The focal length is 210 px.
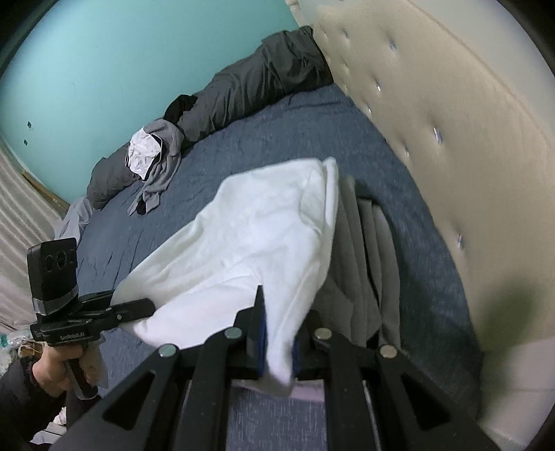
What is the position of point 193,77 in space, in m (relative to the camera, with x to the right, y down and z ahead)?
(-0.464, -0.872, 0.841)

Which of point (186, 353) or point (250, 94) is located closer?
point (186, 353)

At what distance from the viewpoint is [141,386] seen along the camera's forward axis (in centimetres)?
4.8

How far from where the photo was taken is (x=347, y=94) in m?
0.535

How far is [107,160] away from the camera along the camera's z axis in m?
1.062

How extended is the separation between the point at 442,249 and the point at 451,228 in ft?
0.113

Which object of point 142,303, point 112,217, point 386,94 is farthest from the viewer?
point 112,217

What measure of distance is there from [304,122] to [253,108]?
31.9 cm

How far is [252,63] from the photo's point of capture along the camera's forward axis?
644 mm

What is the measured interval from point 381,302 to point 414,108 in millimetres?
260

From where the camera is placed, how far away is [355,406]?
4.4cm

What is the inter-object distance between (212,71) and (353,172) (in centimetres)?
99.8

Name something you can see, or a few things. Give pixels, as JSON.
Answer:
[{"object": "teal wall", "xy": [121, 69]}]

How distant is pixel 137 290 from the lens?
19.6cm

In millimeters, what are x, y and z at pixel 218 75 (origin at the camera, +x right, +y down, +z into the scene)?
(-298, -802, 792)

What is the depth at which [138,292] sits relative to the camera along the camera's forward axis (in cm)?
19.4

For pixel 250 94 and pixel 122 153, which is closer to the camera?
pixel 250 94

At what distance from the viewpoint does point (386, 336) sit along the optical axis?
0.195 meters
